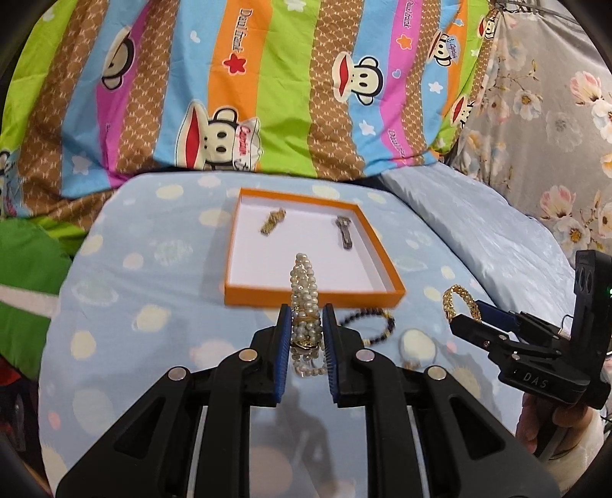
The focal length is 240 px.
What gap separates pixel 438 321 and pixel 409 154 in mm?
633

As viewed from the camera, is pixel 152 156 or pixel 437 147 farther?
pixel 437 147

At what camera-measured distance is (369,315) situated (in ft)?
0.866

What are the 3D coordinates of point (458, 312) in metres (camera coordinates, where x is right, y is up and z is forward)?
(0.236, -0.098, 0.300)

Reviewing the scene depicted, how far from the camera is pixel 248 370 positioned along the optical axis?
0.229 ft

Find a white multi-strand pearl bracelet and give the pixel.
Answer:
(304, 307)

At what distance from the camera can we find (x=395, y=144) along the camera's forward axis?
0.701 metres

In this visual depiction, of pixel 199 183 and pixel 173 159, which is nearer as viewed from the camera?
pixel 199 183

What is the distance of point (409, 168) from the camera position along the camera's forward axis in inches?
26.83

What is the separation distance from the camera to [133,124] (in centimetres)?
40.1

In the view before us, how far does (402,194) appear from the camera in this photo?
1.843 feet

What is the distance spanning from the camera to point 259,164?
534 mm

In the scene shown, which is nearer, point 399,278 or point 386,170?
point 399,278

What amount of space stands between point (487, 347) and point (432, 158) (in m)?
0.945

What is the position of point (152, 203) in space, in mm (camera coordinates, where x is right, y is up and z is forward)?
(-250, 74, 323)

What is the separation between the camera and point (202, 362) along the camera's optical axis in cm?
17.8

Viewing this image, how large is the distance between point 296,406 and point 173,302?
0.519 feet

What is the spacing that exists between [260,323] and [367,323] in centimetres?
12.1
